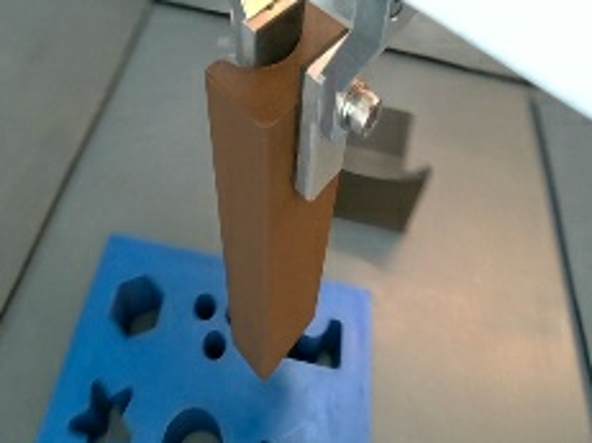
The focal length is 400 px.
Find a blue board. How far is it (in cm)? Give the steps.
Pixel: (152, 349)
Edges: (55, 395), (370, 395)
Apparent span = 370 - 55 = 315 px
Physical span ~ 23.3 cm
Distance = focal length * physical span / apparent span = 400 * 23.3 / 315 = 29.6 cm
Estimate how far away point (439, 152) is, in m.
0.484
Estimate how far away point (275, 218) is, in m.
0.154
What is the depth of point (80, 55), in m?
0.443
